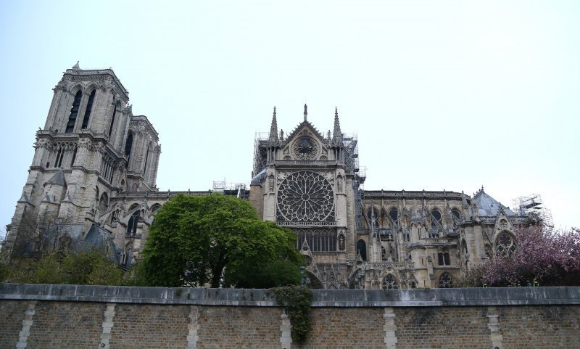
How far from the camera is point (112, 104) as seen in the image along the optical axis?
192ft

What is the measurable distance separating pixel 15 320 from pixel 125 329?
4.26 m

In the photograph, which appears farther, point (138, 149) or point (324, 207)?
point (138, 149)

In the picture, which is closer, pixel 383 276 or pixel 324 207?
pixel 383 276

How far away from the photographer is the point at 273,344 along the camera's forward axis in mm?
15133

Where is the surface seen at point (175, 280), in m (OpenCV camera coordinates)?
(-6.44, 5.97, 24.23)

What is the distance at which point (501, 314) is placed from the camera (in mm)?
15180

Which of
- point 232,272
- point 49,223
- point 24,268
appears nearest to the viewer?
point 232,272

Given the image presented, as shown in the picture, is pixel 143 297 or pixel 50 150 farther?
pixel 50 150

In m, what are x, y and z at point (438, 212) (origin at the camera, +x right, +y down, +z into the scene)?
(17.41, 4.51, 50.44)

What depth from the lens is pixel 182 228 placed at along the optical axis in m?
25.2

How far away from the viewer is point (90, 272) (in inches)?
1078

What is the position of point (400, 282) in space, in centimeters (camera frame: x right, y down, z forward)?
(864, 844, 3356)

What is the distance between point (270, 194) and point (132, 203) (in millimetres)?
22590

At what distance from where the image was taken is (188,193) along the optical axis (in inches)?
2067

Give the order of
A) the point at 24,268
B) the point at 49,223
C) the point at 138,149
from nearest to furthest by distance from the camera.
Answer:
1. the point at 24,268
2. the point at 49,223
3. the point at 138,149

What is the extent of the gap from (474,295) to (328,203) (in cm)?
2621

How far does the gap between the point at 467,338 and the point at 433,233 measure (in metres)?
26.6

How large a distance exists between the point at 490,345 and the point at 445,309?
1.82m

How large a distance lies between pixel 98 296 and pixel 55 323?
181 centimetres

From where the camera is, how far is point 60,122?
2180 inches

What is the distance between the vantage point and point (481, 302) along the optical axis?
49.9ft

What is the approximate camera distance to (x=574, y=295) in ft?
50.1
